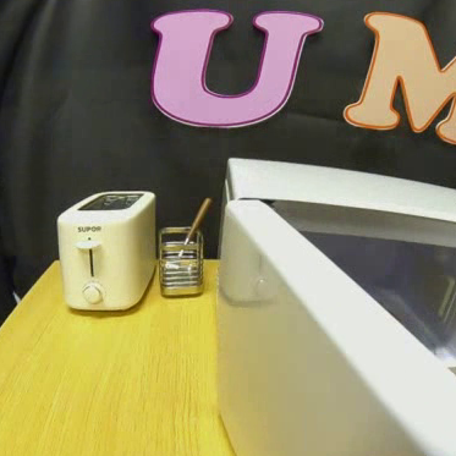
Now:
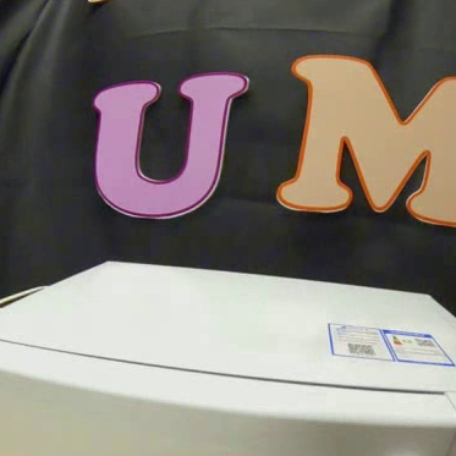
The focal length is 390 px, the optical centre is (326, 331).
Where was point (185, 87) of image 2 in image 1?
[260, 20]
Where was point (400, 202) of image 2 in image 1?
[432, 126]
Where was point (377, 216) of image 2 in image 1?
[413, 136]
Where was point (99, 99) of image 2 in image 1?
[160, 22]
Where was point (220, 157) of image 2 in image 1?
[292, 80]
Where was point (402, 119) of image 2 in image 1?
[441, 68]
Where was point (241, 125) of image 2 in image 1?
[310, 57]
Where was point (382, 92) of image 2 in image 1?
[429, 46]
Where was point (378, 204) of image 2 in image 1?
[417, 126]
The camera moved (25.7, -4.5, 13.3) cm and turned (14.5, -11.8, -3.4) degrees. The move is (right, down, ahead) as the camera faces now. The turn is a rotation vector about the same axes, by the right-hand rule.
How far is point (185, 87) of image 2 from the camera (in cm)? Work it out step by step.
Match in image 1: (260, 20)
Lens distortion: too large to triangulate
Estimated depth ≈ 48.8 cm
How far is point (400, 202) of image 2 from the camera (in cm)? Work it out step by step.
Match in image 1: (432, 126)
Lens distortion: too large to triangulate
Estimated depth ≈ 55.1 cm
